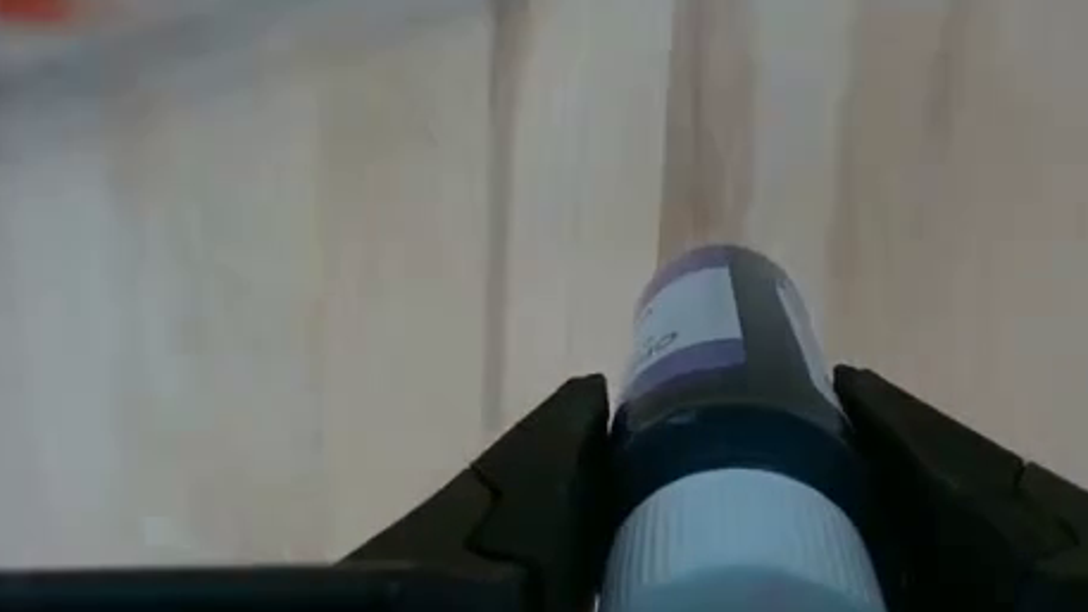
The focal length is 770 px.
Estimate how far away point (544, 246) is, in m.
0.210
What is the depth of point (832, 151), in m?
0.200
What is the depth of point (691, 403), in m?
0.083
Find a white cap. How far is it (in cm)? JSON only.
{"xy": [736, 548], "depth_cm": 6.6}
